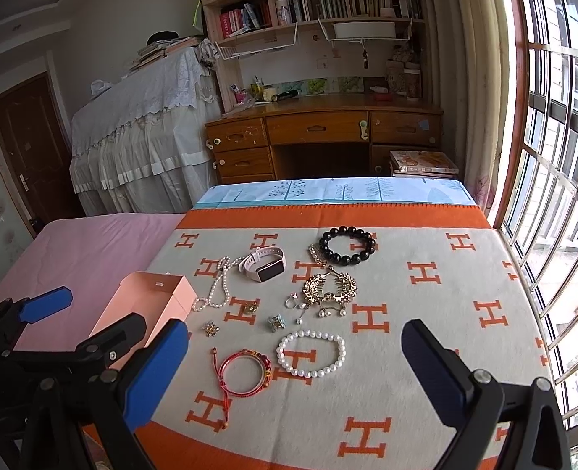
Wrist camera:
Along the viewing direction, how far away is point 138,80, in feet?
4 feet

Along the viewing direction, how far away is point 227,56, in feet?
4 feet

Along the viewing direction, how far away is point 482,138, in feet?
2 feet

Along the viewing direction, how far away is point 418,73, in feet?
3 feet

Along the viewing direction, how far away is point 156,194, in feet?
5 feet

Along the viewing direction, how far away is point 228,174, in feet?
5 feet

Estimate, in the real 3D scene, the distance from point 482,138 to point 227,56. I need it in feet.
4 feet

